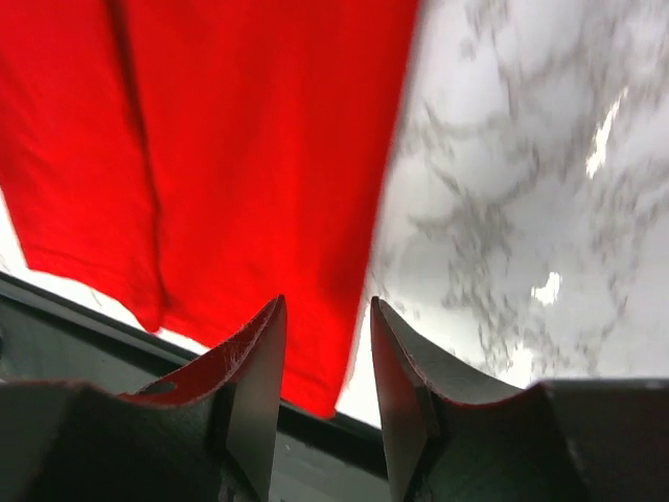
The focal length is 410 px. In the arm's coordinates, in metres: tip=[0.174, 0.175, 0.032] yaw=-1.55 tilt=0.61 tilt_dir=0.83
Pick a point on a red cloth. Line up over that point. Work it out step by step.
Red cloth: pixel (193, 145)
Where the gripper would land: (350, 283)
Gap right in the picture ≈ -0.067 m
Gap up in the picture ≈ 0.051 m
Picture right, in the arm's axes = (cos(yaw), sin(yaw)) = (cos(-1.55), sin(-1.55)) = (0.021, -1.000)
Picture up, in the arm's axes = (-sin(yaw), cos(yaw)) = (1.000, 0.021)
Move = gap right × picture right + gap up × picture up = -0.067 × (0.021, -1.000) + 0.051 × (1.000, 0.021) = (0.050, 0.068) m
Goal = tip + move = (0.174, 0.175) + (0.050, 0.068) = (0.224, 0.243) m
Length of the move = √(0.050² + 0.068²) = 0.084 m
Lined up before moving (within 0.02 m)? 0.084 ≥ 0.02, so no
